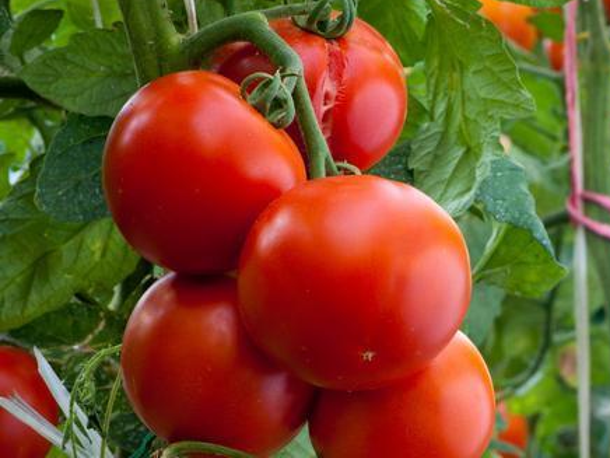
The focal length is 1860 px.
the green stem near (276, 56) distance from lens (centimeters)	59.8
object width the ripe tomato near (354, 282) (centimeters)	7.0
